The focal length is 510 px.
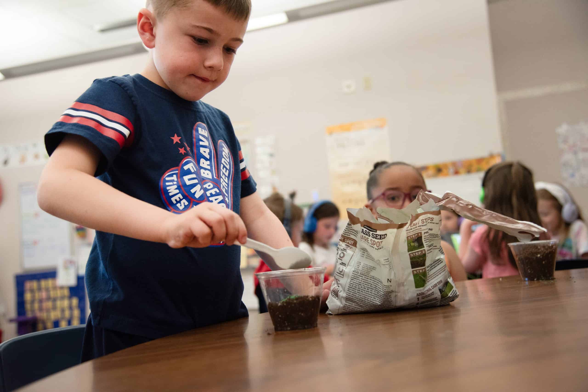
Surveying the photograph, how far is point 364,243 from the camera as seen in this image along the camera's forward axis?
2.55 ft

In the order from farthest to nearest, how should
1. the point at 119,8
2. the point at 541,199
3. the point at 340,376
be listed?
the point at 119,8
the point at 541,199
the point at 340,376

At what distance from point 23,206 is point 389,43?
352 centimetres

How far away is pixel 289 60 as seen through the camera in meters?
3.91

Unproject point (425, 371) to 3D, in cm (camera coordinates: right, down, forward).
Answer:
(10, 14, 40)

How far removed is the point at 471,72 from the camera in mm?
3490

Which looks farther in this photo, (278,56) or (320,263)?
(278,56)

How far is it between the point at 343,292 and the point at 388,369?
37cm

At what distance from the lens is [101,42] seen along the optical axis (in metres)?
4.00

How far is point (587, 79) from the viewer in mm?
3723

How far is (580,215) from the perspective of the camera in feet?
9.91

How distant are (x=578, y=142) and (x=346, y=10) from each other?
6.39 feet

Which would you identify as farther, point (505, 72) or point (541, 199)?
point (505, 72)

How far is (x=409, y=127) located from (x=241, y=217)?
277cm

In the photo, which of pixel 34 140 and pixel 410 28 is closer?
pixel 410 28

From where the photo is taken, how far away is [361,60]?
3.78 m

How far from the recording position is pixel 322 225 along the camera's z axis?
3.42 metres

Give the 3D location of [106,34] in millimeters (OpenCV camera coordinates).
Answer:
(-1416, -1224, 3822)

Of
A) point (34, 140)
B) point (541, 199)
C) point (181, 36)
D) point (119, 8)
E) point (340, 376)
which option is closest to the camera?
point (340, 376)

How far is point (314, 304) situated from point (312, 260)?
68 millimetres

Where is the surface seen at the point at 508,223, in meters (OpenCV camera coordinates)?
(0.38, 0.05, 0.90)

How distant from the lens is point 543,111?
12.3ft

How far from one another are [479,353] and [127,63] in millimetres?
4237
